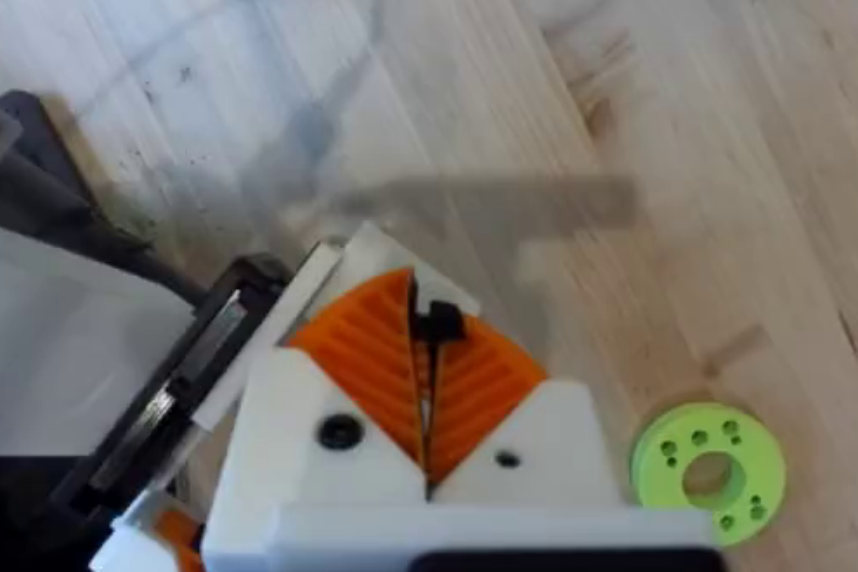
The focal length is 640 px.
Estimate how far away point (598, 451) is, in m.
0.125
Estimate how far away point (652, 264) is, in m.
0.388
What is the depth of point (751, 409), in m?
0.397
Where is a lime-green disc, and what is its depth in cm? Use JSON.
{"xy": [702, 429], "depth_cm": 37.9}
